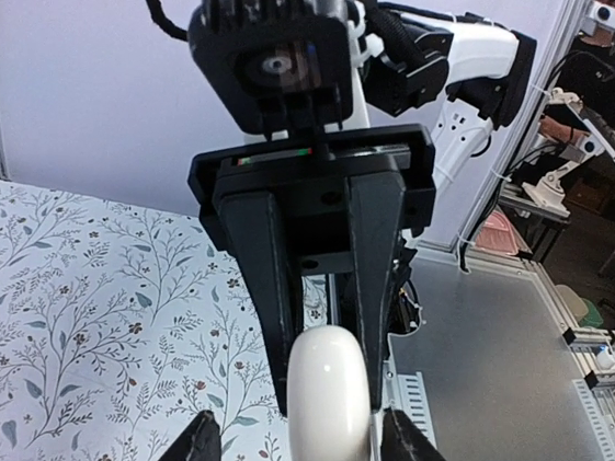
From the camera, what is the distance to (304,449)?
8.9 cm

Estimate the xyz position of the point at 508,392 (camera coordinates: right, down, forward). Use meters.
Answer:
(0.309, 0.247, 0.481)

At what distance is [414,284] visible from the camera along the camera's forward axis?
64.1cm

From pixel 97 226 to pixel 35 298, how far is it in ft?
0.59

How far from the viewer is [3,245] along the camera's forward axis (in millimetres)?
462

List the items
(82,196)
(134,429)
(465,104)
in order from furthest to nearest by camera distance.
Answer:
(82,196) → (465,104) → (134,429)

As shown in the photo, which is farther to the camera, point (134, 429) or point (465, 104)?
point (465, 104)

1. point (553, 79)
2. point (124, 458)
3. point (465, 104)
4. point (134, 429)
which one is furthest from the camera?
point (553, 79)

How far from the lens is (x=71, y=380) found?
1.134ft

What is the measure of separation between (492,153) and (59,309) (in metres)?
0.75

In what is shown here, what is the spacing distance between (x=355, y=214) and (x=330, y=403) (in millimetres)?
61

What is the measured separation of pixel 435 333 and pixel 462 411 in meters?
0.14

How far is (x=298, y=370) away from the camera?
0.332 feet

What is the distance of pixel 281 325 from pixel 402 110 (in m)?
0.17

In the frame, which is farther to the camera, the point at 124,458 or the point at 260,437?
the point at 260,437

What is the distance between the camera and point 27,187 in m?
0.59

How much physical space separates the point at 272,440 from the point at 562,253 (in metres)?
3.17

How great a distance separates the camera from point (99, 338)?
15.80 inches

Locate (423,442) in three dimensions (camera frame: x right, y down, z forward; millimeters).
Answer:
(27, 48, 73)

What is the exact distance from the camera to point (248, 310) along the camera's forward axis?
0.51 m

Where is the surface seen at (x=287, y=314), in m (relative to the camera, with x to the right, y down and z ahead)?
(-0.007, 0.028, 0.123)

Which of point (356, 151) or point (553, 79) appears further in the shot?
point (553, 79)

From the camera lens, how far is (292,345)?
4.71 inches
